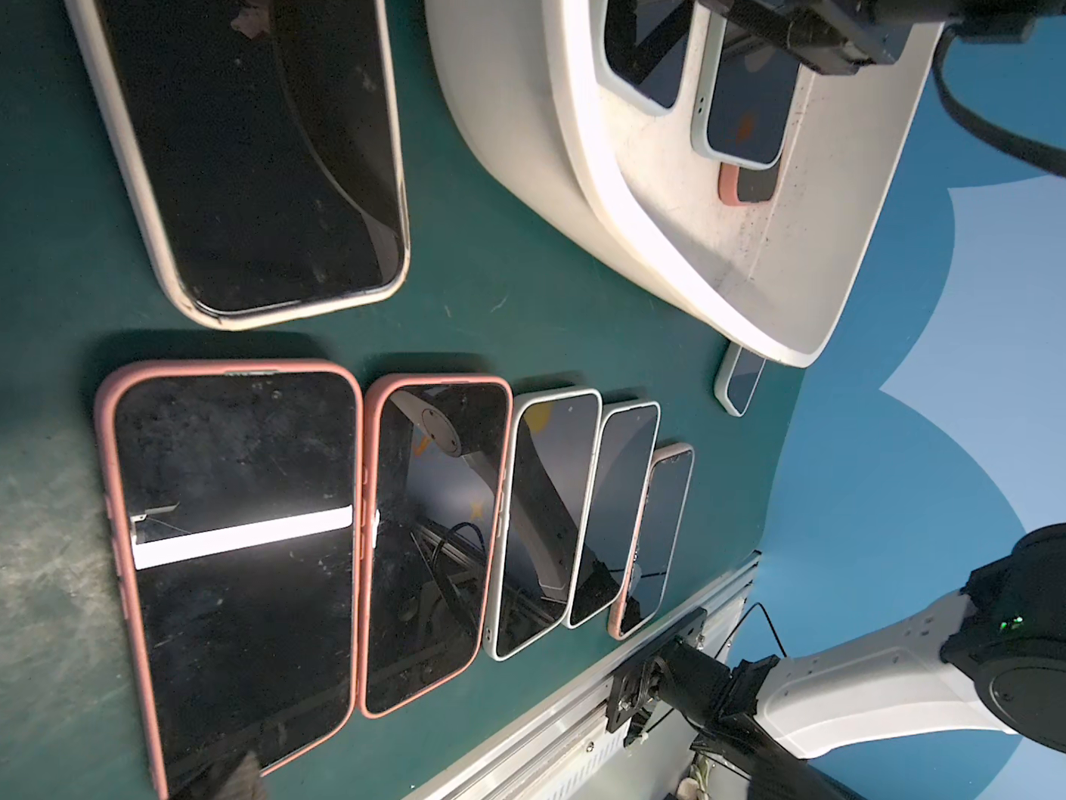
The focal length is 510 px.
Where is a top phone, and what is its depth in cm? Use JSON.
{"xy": [248, 106], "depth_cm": 13.0}
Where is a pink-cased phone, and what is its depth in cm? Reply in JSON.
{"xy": [127, 376], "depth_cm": 12.9}
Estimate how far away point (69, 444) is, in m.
0.13
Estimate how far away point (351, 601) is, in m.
0.20
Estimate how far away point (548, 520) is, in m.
0.29
